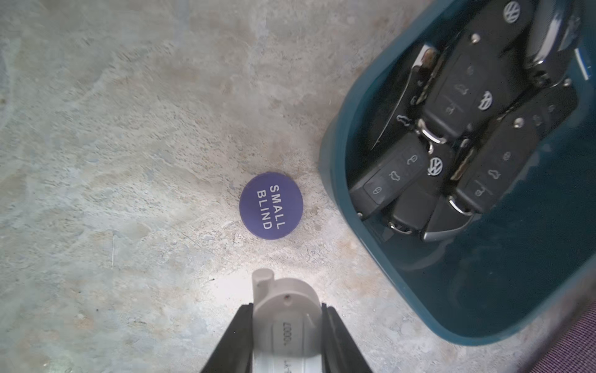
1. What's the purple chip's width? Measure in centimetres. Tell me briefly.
The purple chip measures 4.6 centimetres across.
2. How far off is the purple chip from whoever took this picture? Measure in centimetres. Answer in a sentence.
The distance from the camera to the purple chip is 15.1 centimetres.
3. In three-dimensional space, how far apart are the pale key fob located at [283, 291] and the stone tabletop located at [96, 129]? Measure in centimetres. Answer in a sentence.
Measured in 3D, the distance from the pale key fob to the stone tabletop is 15.1 centimetres.
